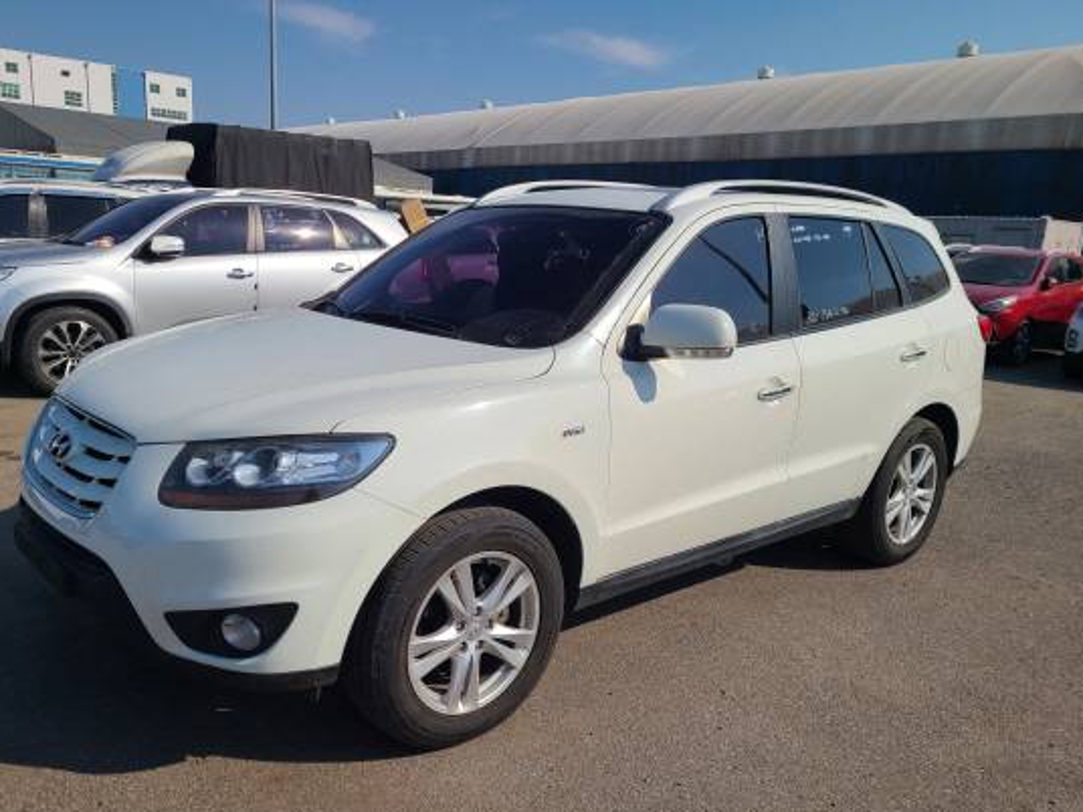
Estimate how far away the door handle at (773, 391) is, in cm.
333.8
